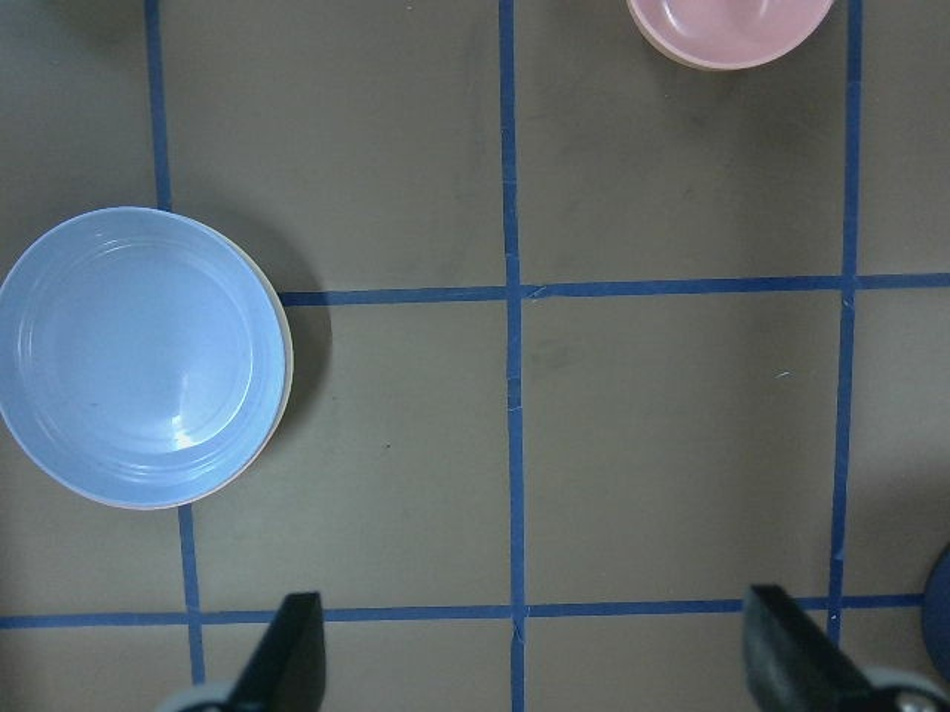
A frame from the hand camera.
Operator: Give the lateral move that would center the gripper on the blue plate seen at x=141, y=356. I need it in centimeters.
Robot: Approximately 25.5 centimeters to the left.
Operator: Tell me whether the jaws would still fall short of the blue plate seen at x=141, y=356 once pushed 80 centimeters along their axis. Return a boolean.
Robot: false
